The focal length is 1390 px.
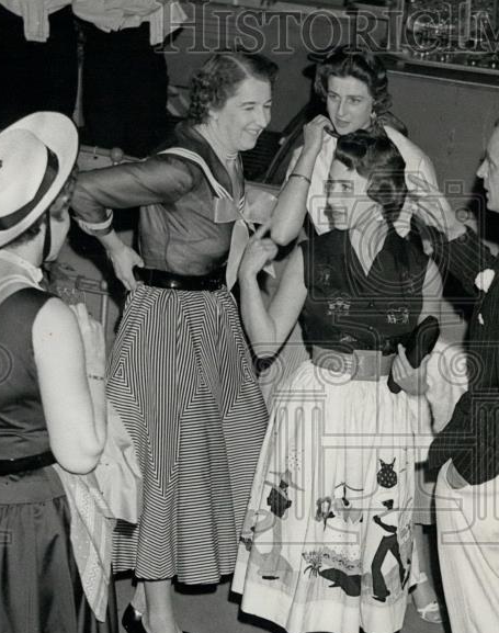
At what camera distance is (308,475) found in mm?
3889

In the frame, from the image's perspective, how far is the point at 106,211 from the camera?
160 inches

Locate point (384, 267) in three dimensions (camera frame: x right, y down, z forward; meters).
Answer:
(0.38, -0.14, 3.87)

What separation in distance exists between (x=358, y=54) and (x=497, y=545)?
5.05ft

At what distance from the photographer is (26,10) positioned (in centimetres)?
664

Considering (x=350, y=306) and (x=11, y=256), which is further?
(x=350, y=306)

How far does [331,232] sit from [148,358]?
0.69 metres

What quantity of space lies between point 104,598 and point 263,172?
4.17m

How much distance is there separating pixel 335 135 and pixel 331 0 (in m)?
6.50

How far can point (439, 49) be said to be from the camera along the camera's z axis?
20.5 ft

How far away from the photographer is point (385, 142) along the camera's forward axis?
3741 mm

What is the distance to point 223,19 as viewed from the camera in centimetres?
736

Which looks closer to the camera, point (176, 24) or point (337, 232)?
point (337, 232)

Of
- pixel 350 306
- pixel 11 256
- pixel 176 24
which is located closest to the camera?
pixel 11 256

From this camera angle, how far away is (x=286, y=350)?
470 cm

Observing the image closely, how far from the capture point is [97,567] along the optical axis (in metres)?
3.37

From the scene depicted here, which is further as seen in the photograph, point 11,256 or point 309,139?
point 309,139

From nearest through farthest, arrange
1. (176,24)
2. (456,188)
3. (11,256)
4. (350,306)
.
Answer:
(11,256)
(350,306)
(456,188)
(176,24)

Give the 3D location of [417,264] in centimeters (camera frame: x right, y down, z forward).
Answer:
(48, -15, 394)

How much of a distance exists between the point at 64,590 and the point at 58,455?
36cm

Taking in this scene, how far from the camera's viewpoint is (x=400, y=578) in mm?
3935

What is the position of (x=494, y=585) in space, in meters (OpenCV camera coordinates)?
(0.65, 0.72, 3.65)

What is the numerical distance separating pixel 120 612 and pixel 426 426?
1152 millimetres
